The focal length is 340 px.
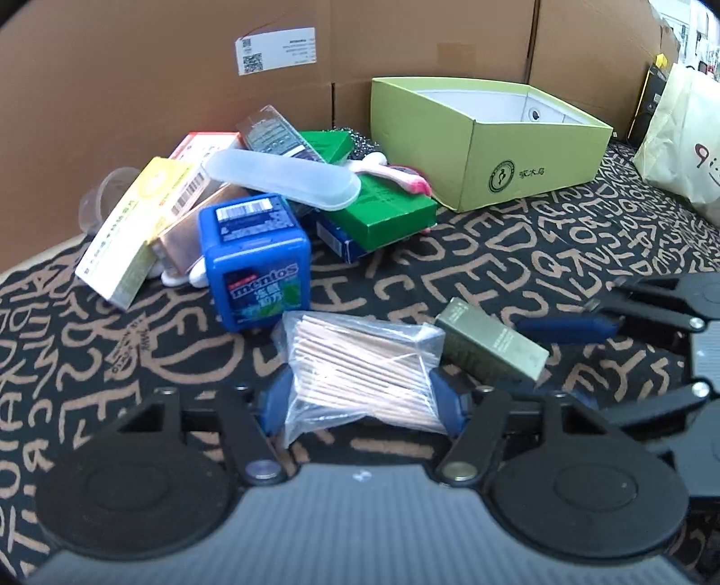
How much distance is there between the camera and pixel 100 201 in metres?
0.28

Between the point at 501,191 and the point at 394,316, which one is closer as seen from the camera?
the point at 394,316

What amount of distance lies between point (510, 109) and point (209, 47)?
1.457ft

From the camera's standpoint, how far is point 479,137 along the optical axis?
260 millimetres

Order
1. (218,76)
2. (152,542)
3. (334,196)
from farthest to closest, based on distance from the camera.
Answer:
(218,76), (334,196), (152,542)

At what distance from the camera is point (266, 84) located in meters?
0.31

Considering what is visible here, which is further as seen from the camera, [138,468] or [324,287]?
[324,287]

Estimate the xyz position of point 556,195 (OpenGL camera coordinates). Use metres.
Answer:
(0.237, 0.124, -0.353)

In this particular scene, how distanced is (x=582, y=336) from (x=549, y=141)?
0.798 feet

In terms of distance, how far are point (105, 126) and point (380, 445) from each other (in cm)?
39.5

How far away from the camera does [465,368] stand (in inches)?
7.62

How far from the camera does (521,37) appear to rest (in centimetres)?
38.2

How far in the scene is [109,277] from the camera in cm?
20.9

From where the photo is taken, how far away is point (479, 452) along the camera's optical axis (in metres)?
0.07

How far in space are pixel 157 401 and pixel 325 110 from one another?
0.38 meters

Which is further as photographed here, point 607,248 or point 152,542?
point 607,248

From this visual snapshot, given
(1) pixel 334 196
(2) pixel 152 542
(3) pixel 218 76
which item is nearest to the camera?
(2) pixel 152 542

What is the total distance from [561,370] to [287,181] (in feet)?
0.72

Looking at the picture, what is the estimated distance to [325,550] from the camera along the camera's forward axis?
42 mm

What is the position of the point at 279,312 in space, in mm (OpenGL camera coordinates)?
(-53, -10, -207)

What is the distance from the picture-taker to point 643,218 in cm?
33.4

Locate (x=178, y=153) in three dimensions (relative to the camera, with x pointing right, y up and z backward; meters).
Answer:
(-0.192, 0.148, -0.290)

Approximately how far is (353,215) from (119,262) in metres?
0.19
